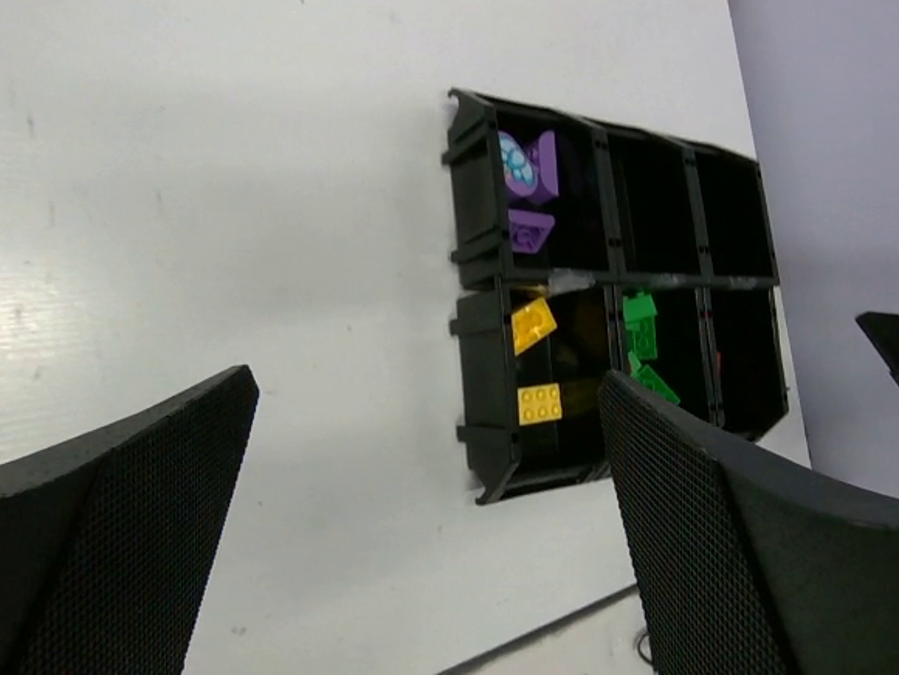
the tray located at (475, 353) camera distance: 19.5 inches
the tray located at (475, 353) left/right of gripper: Right
